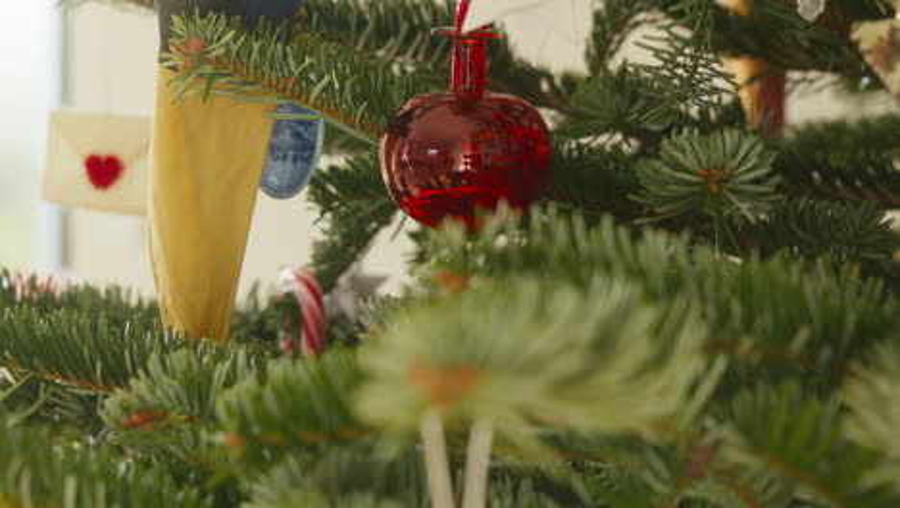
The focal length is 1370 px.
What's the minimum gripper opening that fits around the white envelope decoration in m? 0.064
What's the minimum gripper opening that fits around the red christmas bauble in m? 0.062
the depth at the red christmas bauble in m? 0.540
